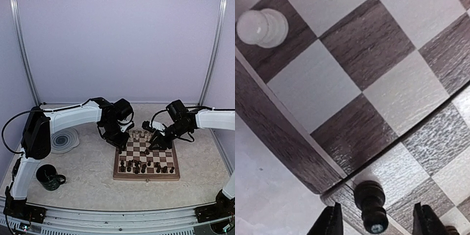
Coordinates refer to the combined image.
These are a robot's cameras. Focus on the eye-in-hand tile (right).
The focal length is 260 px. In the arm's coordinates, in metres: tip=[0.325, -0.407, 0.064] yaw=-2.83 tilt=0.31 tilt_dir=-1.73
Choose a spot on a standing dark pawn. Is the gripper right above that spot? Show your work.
Standing dark pawn: at (371, 204)
Where the gripper would land: (374, 204)
Error right in the image ≈ -0.001 m
Error up in the image ≈ -0.003 m
Image right, in the arm's axes = (cos(yaw), sin(yaw)) = (cos(-2.83), sin(-2.83)) = (-0.952, -0.307)
Image up, in the arm's axes = (-sin(yaw), cos(yaw)) = (0.307, -0.952)
Move = error right · image right + error up · image up = -0.001 · (-0.952, -0.307) + (-0.003) · (0.307, -0.952) = (0.000, 0.003) m
New position = tip + move = (0.325, -0.407) + (0.000, 0.003) = (0.325, -0.404) m
Length of the move = √(0.000² + 0.003²) = 0.003 m
Lined up (within 0.02 m)? 0.003 < 0.02, so yes
